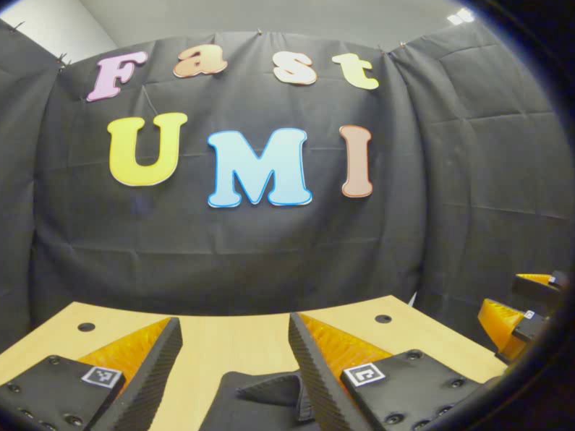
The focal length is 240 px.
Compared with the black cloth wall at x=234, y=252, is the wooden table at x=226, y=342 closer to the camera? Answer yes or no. Yes
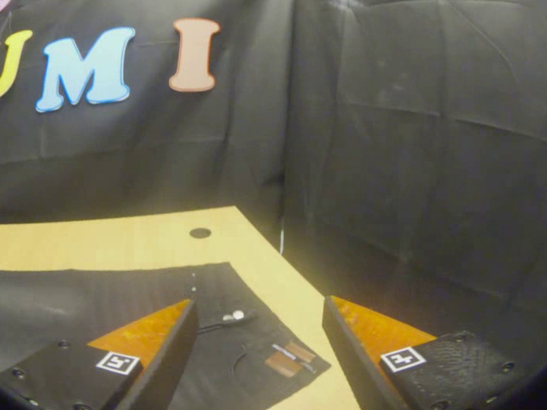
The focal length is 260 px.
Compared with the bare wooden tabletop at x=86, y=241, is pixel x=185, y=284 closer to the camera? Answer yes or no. Yes
